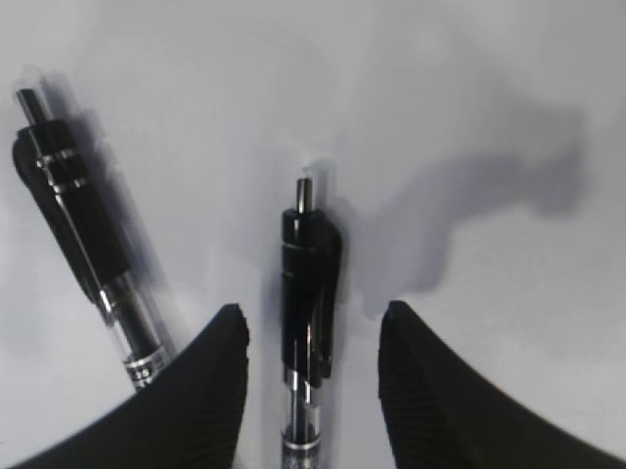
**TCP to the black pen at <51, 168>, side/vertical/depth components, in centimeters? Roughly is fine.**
6 cm left, 3 cm up, 2 cm forward

